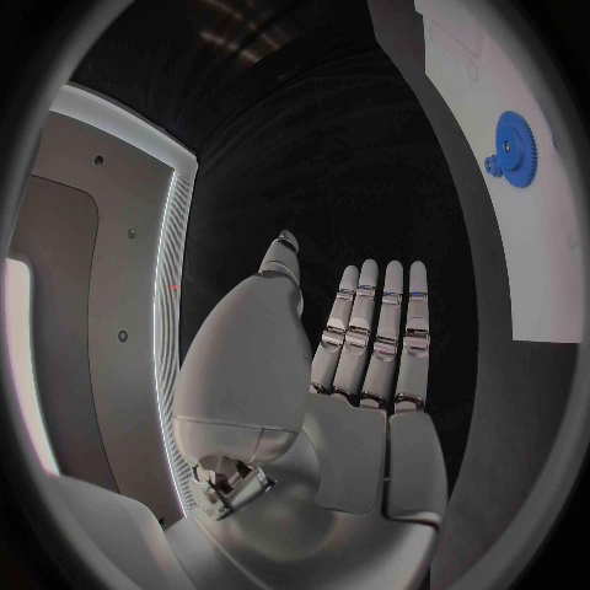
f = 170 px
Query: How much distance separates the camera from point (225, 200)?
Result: ~0.830 meters
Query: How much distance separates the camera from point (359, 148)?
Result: ~0.499 meters
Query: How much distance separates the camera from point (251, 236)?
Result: ~0.712 meters
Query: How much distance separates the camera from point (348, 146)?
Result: ~0.519 meters
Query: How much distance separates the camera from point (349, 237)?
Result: ~0.510 meters
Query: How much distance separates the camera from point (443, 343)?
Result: ~0.366 meters
